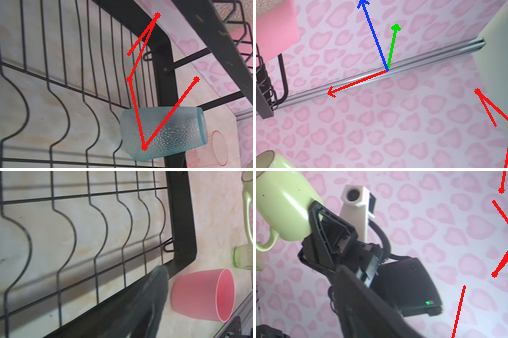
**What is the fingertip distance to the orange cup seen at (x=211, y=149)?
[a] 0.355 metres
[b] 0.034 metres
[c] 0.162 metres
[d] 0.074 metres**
a

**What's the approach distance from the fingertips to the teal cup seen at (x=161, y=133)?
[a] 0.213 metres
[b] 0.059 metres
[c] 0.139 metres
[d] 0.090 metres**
a

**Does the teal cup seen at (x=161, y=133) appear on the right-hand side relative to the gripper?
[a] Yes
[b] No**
b

